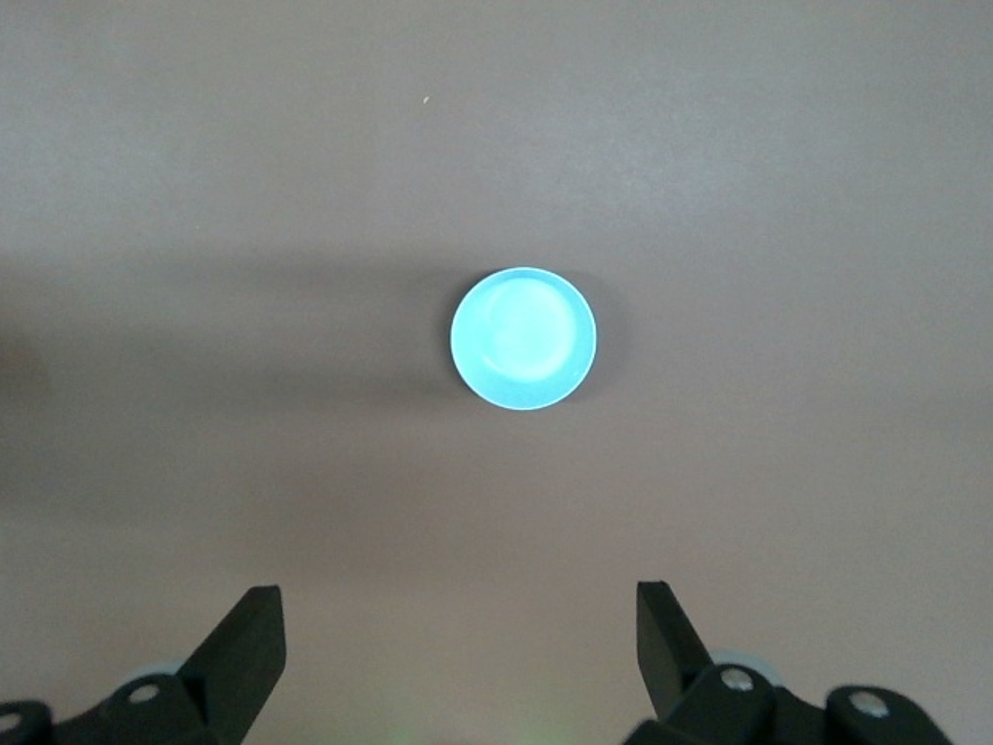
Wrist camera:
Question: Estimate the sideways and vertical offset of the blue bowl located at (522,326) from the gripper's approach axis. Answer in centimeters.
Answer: Right by 3.3 centimeters / up by 5.9 centimeters.

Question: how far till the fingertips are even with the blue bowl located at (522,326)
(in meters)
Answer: 0.376 meters.

